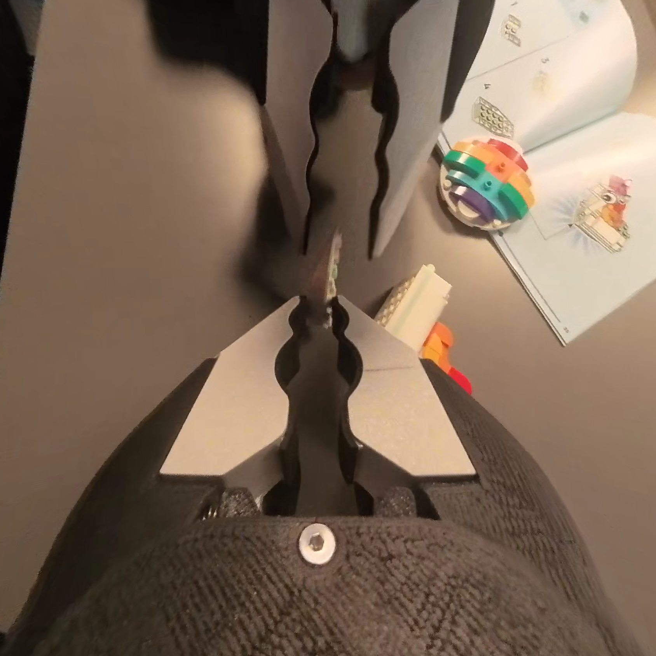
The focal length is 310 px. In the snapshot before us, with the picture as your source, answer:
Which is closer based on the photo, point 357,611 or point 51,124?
point 357,611

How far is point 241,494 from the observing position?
0.060 m

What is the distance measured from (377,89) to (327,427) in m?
0.162

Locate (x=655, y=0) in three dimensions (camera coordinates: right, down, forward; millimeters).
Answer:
(296, -298, 291)

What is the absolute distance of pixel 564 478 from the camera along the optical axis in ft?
0.597

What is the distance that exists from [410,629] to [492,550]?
18 mm

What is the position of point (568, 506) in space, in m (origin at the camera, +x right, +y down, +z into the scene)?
(0.134, 0.099, 0.179)

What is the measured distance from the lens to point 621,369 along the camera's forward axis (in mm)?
206

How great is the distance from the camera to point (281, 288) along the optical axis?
17.6cm

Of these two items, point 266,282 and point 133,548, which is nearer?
point 133,548

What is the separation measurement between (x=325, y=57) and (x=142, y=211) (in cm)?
12.0

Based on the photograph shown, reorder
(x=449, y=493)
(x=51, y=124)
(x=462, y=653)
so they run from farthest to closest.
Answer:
(x=51, y=124)
(x=449, y=493)
(x=462, y=653)

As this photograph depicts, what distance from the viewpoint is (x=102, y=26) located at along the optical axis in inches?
7.48

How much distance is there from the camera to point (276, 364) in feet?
0.307

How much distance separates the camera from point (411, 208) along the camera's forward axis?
203 millimetres

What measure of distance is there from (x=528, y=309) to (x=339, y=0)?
19.0 centimetres

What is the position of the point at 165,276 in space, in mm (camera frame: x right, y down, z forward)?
(-88, -28, 165)

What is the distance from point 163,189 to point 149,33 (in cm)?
11.2

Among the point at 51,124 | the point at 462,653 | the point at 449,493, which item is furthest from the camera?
the point at 51,124

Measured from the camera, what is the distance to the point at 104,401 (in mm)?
147

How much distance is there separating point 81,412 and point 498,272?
246 mm

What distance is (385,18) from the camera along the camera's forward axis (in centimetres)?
13.8
